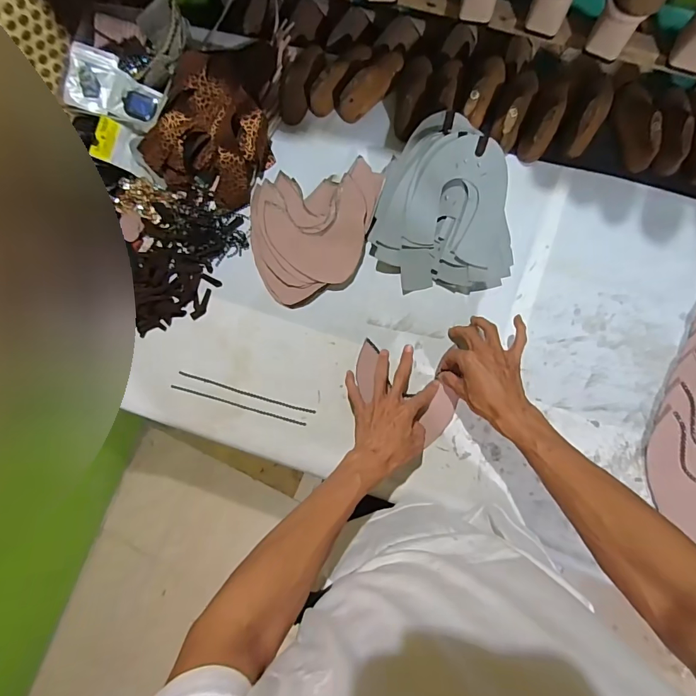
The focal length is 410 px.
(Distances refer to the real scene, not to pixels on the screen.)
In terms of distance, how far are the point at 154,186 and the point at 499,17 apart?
58.4 centimetres

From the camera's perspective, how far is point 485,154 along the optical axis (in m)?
0.567

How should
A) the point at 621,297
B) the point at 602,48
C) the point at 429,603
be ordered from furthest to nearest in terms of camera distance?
the point at 621,297, the point at 602,48, the point at 429,603

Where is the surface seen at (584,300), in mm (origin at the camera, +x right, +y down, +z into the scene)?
(358, -72, 625)

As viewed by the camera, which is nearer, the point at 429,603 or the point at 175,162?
the point at 429,603

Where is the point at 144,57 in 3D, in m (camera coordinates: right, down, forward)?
(-0.350, -0.498, 0.706)

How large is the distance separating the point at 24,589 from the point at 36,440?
1.621ft

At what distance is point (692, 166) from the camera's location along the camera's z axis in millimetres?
617

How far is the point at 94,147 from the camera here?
655 millimetres

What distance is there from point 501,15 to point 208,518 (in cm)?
161.8

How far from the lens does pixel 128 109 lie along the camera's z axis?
698mm

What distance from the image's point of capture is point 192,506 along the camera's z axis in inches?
59.48

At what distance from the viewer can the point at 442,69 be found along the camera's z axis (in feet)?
2.154

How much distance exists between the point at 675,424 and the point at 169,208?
85.0cm

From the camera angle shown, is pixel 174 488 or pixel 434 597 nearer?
pixel 434 597

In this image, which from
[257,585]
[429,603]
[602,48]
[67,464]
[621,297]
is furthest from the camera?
[67,464]

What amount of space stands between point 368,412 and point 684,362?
46.3cm

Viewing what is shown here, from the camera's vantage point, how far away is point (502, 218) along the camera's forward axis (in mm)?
594

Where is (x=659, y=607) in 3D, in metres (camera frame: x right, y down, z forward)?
(0.250, 0.209, 0.331)

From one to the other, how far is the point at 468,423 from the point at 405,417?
0.436 feet

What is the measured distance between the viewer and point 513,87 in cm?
63.4

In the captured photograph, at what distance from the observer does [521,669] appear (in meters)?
0.239
